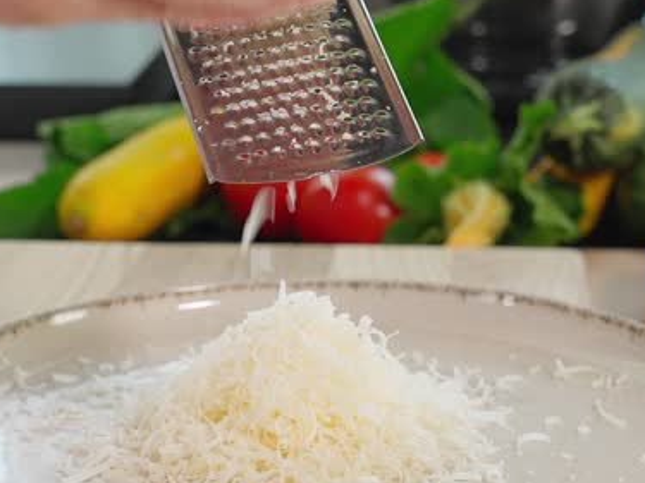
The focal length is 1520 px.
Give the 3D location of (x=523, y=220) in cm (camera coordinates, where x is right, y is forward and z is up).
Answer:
(16, 118, 2)

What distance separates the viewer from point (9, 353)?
0.81m

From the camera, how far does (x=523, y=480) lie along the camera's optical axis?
0.67m

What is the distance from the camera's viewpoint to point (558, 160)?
1224mm

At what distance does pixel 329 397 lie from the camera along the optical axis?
0.71 m

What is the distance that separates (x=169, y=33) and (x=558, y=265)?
42cm

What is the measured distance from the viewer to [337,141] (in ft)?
2.39

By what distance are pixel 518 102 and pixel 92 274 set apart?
627 millimetres

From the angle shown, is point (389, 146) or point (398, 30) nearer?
point (389, 146)

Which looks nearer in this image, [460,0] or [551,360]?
[551,360]

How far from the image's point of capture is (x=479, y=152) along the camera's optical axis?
118 cm

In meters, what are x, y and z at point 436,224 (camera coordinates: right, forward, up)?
(0.09, 1.20, 0.01)

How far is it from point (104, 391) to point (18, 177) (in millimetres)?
825

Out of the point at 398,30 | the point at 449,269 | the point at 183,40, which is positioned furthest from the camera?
the point at 398,30

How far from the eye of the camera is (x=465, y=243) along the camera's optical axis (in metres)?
1.13

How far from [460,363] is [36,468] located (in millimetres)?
250

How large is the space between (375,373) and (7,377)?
0.20 metres

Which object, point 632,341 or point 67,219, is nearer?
point 632,341

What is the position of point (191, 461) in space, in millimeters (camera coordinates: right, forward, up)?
(-58, 675, -98)

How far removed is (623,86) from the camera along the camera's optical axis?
1270mm

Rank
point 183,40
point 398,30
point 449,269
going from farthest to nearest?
point 398,30
point 449,269
point 183,40

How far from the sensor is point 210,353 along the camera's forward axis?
751mm

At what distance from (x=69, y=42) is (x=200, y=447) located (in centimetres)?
123
